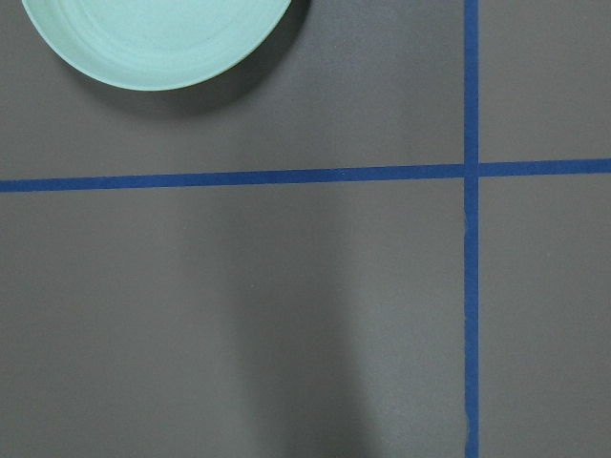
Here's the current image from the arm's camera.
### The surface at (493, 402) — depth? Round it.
In camera coordinates, the surface at (493, 402) has a depth of 34 centimeters.

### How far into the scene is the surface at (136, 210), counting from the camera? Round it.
In camera coordinates, the surface at (136, 210) has a depth of 36 centimeters.

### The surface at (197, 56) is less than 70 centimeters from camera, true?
Yes

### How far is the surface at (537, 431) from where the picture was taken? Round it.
The surface at (537, 431) has a depth from the camera of 33 centimeters.

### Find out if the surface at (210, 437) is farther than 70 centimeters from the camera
No

